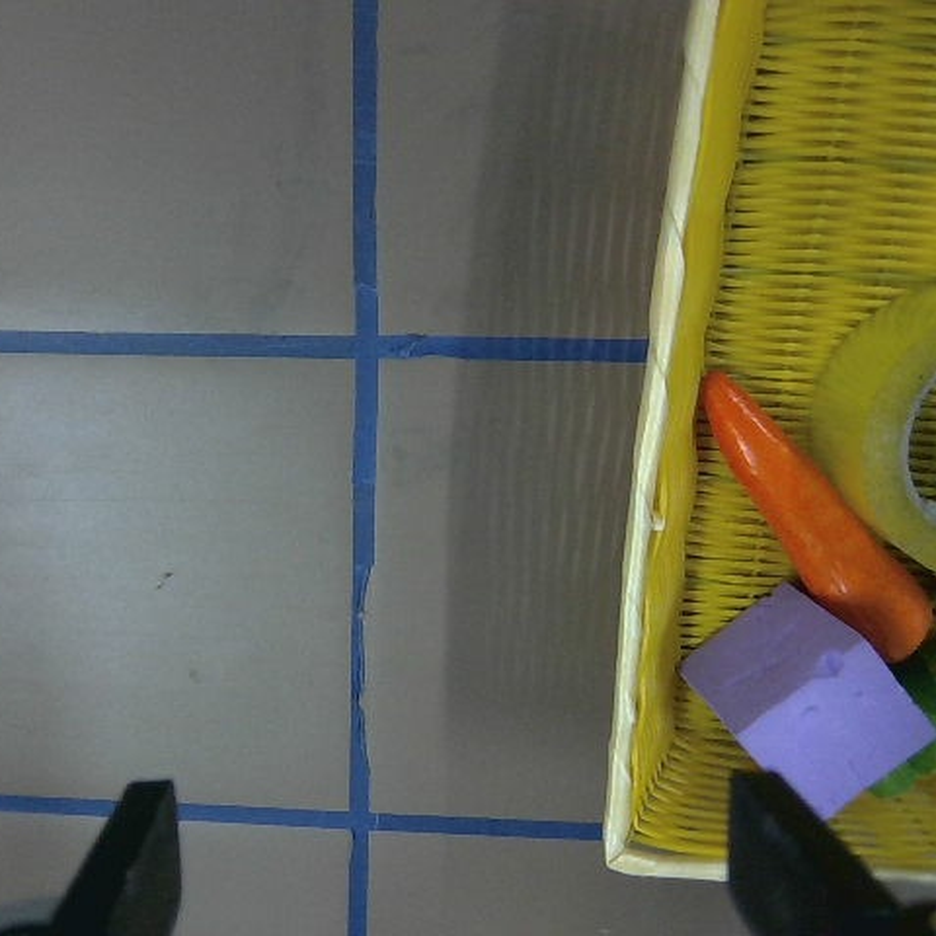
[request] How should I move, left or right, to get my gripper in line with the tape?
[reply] right
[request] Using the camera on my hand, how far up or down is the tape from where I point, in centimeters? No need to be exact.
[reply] up: 7
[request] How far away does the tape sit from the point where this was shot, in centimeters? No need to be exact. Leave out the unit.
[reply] 34
